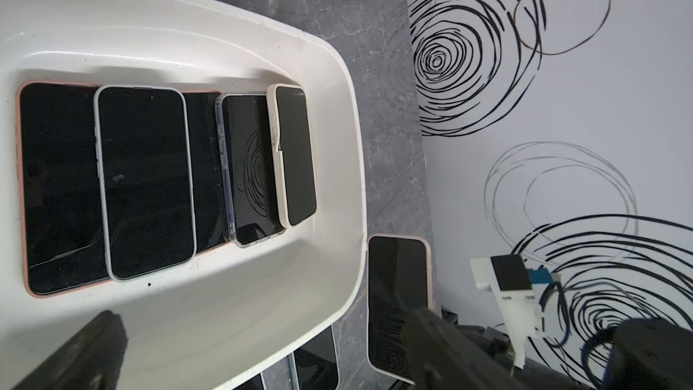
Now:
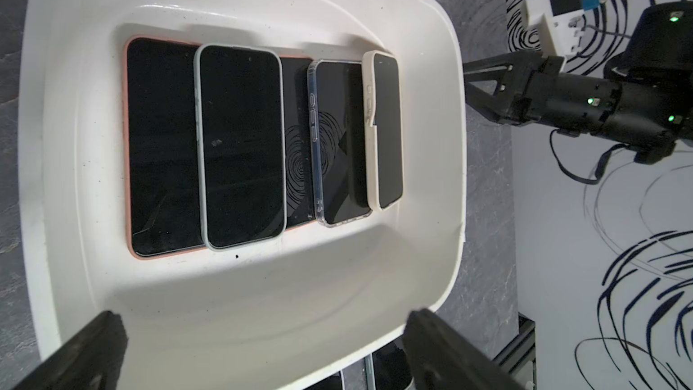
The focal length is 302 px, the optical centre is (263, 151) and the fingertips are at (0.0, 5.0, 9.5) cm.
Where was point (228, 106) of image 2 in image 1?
[131, 142]
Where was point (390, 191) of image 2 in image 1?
[300, 209]
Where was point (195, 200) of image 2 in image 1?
[98, 235]
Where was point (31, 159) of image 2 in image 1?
out of view
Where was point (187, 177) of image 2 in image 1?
[89, 213]
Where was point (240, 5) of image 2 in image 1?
[143, 47]
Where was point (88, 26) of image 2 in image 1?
out of view
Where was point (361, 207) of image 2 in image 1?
[276, 225]
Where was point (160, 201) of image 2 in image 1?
[59, 239]
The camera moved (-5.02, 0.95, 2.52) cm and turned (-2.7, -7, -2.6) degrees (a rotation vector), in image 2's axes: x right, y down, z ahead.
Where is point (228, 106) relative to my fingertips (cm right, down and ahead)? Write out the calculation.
Same point in image 1: (131, 142)
Lens distortion: small
Without the rotation = (131, 142) rotated by (2.7, 7, 2.6) degrees = (173, 123)
Disparity in x = 173 - 228 = -55 px
Pixels from centre = 173 - 263 = -90 px
Depth = (focal length * move right - pixels from centre * move ahead) / disparity = (302 * (-5.02) - (-90) * 2.52) / (-55) = (-1516.04 - (-226.8)) / (-55) = -1289.24 / (-55) = 23.4 cm
Right of the camera ~ -2.7 cm
Down from the camera ~ -3.3 cm
From the fingertips = (right, down, depth) - fingertips = (-2.7, -3.3, 23.4) - (0.0, 5.0, 9.5) = (-2.7, -8.3, 13.9) cm
If I closed now, would that point be between the fingertips? no
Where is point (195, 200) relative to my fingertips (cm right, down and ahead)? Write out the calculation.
Same point in image 1: (98, 235)
Lens distortion: small
Without the rotation = (98, 235) rotated by (2.7, 7, 2.6) degrees = (142, 209)
Disparity in x = 142 - 195 = -53 px
Pixels from centre = 142 - 263 = -121 px
Depth = (focal length * move right - pixels from centre * move ahead) / disparity = (302 * (-5.02) - (-121) * 2.52) / (-53) = (-1516.04 - (-304.92)) / (-53) = -1211.12 / (-53) = 22.9 cm
Right of the camera ~ -5.1 cm
Down from the camera ~ 3.5 cm
From the fingertips = (right, down, depth) - fingertips = (-5.1, 3.5, 22.9) - (0.0, 5.0, 9.5) = (-5.1, -1.5, 13.4) cm
If I closed now, would that point be between the fingertips? no
